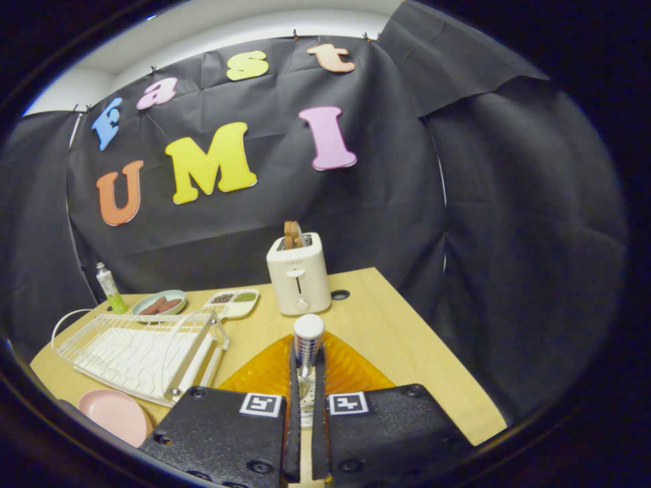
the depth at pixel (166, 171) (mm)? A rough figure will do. Somewhere near 661 mm.
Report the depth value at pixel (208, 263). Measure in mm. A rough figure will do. It's 755 mm away.
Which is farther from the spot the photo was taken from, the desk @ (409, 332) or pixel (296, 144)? Pixel (296, 144).
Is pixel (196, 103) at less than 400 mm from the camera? no
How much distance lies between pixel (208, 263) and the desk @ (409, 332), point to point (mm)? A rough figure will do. 736 mm
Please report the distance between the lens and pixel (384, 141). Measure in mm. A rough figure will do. Depth: 747 mm.
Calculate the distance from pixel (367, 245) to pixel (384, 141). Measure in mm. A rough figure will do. Just about 480 mm.
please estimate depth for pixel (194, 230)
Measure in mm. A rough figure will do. 726 mm.
